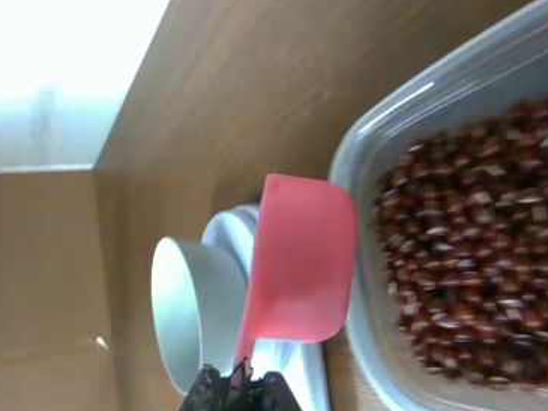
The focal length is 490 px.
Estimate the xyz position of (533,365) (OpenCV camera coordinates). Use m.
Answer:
(0.084, 0.052, 0.160)

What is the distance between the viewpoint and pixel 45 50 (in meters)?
0.652

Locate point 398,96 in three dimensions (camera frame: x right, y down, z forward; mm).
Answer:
(42, -37, 169)

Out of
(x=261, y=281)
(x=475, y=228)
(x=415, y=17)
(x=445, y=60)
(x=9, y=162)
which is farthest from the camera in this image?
(x=9, y=162)

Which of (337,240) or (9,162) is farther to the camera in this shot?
(9,162)

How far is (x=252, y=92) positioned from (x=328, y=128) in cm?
11.4

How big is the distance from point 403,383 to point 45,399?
105.7cm

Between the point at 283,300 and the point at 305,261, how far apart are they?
0.010m

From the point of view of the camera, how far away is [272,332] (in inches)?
4.27

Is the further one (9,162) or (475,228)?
(9,162)

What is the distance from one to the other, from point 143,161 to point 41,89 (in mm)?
201

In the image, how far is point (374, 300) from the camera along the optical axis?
198 millimetres

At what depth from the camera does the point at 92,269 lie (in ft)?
3.659

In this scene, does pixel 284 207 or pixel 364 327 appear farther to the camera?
pixel 364 327

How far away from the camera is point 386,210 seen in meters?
0.197

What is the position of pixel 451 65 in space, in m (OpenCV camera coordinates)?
(0.054, -0.042, 0.151)

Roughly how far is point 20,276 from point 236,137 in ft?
2.720

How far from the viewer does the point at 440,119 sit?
6.82 inches

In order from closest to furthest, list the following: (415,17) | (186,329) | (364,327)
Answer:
(364,327), (415,17), (186,329)

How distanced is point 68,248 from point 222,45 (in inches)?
31.78

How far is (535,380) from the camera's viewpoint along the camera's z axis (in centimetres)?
16.0

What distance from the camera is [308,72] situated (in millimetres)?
345

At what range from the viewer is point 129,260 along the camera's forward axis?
2.897ft
